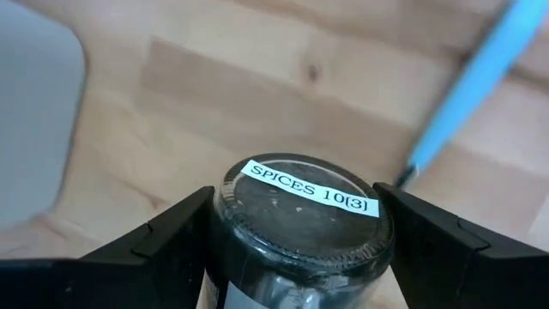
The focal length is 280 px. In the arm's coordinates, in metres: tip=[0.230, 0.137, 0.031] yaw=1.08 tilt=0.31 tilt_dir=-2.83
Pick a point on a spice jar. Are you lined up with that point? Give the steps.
Spice jar: pixel (300, 219)
Where the gripper would land: (300, 202)
Error right in the picture ≈ 0.004 m
Error up in the picture ≈ 0.005 m, ignoring height (the point only appears below the landing spot because of the viewpoint)
Picture right, in the arm's axes = (cos(yaw), sin(yaw)) = (cos(1.08), sin(1.08)) = (0.471, 0.882)
Picture up, in the arm's axes = (-sin(yaw), cos(yaw)) = (-0.882, 0.471)
Move = error right × picture right + error up × picture up = 0.004 × (0.471, 0.882) + 0.005 × (-0.882, 0.471) = (-0.003, 0.006) m
New position = tip + move = (0.230, 0.137) + (-0.003, 0.006) = (0.227, 0.143) m
Distance to move = √((-0.003)² + 0.006²) = 0.007 m
Lined up (within 0.02 m)? 0.007 < 0.02, so yes
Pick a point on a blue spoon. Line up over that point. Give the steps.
Blue spoon: pixel (467, 90)
Where the gripper would land: (300, 202)
Error right in the picture ≈ 0.070 m
Error up in the picture ≈ 0.044 m
Picture right, in the arm's axes = (cos(yaw), sin(yaw)) = (cos(1.08), sin(1.08)) = (0.471, 0.882)
Picture up, in the arm's axes = (-sin(yaw), cos(yaw)) = (-0.882, 0.471)
Move = error right × picture right + error up × picture up = 0.070 × (0.471, 0.882) + 0.044 × (-0.882, 0.471) = (-0.006, 0.082) m
New position = tip + move = (0.230, 0.137) + (-0.006, 0.082) = (0.224, 0.219) m
Distance to move = √((-0.006)² + 0.082²) = 0.082 m
Already lined up (within 0.02 m)? 0.082 ≥ 0.02, so no
